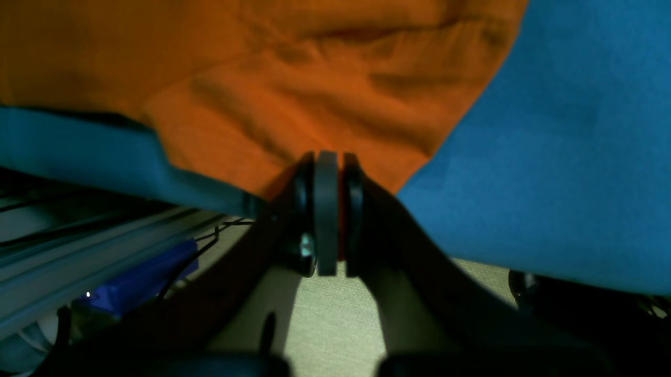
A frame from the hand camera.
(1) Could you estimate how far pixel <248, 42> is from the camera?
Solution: 144 mm
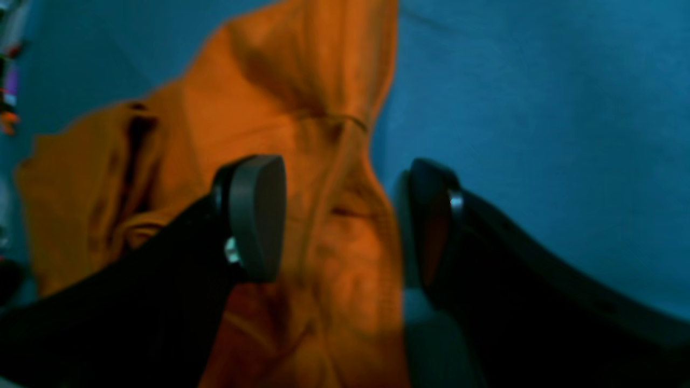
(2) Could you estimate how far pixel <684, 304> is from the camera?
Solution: 77 mm
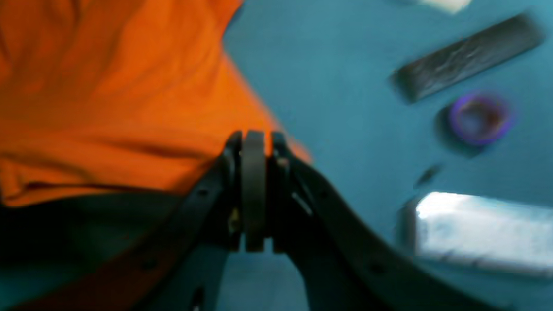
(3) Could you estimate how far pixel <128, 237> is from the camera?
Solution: 250 mm
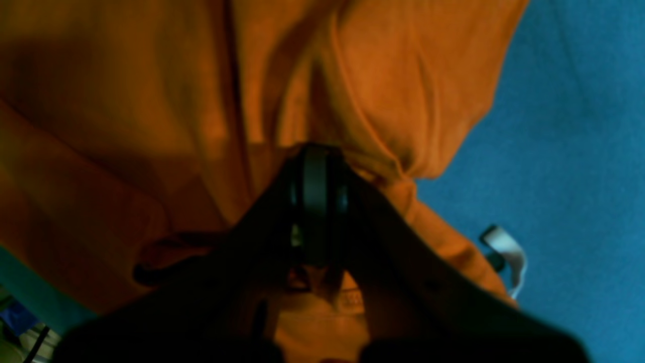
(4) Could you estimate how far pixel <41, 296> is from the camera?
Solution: 161 mm
